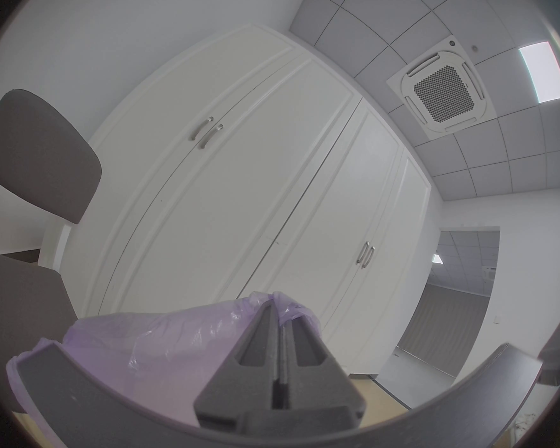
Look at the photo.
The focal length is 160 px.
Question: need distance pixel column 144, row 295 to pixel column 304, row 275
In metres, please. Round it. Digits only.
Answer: 0.56

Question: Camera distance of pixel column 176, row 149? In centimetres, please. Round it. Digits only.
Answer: 45

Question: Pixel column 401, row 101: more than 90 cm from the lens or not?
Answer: yes

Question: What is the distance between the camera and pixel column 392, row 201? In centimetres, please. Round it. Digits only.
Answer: 75

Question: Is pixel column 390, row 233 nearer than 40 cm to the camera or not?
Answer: no

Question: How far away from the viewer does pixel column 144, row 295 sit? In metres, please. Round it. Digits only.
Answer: 0.42

